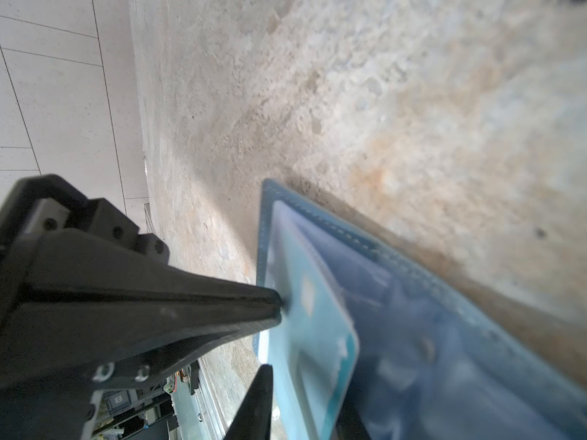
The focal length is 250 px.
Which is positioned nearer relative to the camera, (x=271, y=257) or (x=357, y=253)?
(x=357, y=253)

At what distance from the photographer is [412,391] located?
59 millimetres

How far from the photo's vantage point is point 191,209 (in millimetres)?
245

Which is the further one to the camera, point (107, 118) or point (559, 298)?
point (107, 118)

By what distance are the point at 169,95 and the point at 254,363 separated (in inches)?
9.63

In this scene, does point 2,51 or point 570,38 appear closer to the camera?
point 570,38

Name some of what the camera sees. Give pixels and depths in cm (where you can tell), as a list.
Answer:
- card (313, 343): 8.4 cm
- holder (422, 330)

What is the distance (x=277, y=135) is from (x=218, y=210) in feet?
0.299

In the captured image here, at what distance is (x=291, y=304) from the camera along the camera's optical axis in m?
0.095

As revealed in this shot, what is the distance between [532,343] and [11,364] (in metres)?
0.119

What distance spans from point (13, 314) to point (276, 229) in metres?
0.082

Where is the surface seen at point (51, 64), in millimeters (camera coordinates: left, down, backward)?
(390, -234, -415)

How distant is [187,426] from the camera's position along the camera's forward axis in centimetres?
46.4

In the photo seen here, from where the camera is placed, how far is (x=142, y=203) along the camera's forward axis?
57.6cm

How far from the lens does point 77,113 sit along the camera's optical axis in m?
0.454

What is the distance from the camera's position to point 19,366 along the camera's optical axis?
6.0 cm

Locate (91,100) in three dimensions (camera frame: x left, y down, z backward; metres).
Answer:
(0.362, -0.200, -0.456)

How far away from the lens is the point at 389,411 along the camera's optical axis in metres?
0.063
